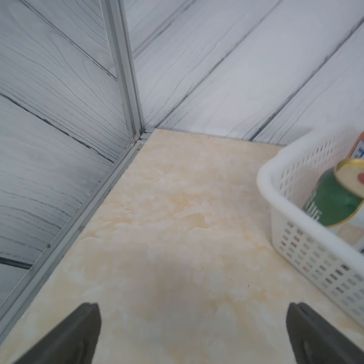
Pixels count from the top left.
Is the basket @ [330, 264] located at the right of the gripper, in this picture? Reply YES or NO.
YES
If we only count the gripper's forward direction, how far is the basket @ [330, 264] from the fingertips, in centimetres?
7.4 centimetres more.
